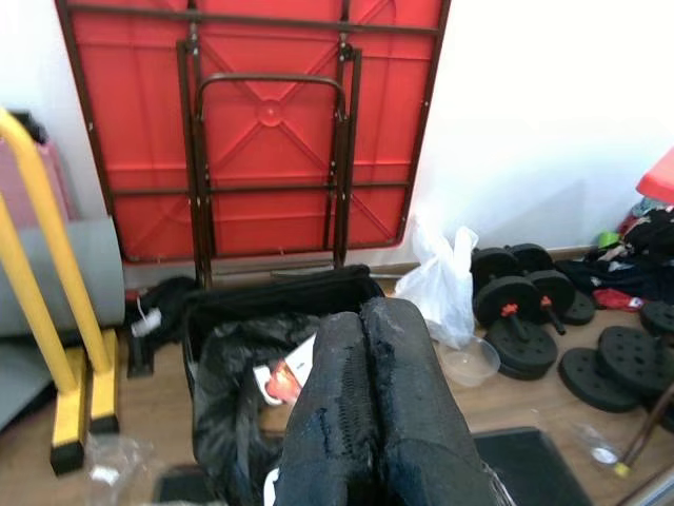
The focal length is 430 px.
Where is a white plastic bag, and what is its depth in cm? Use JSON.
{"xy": [438, 285], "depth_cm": 134.1}
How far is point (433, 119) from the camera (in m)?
1.30
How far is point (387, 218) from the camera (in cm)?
136.6
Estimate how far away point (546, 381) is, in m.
1.27
